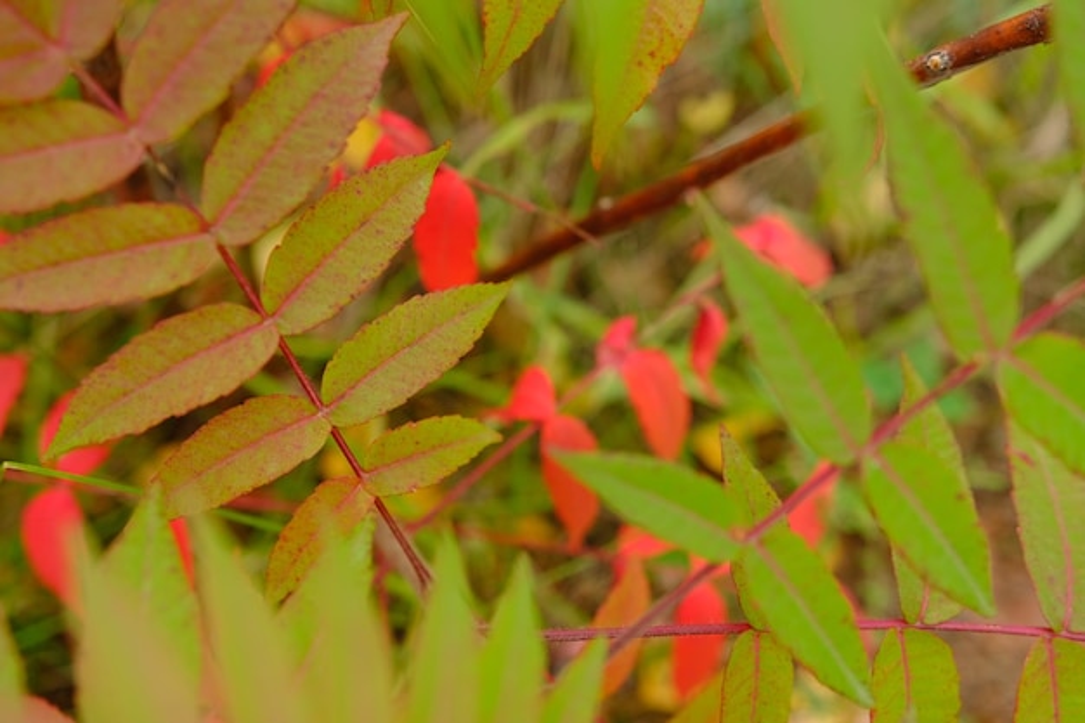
To fit around the leaf with red margin at (292, 130), the fingers should spread 0.8 in.
The physical width of the red leaf at (564, 482) comes out to 0.7 in.
From the lens, the orange leaf at (624, 614) is about 17.4 in away.
From one end to the other, the red leaf at (564, 482) is roughly 1.6 in.
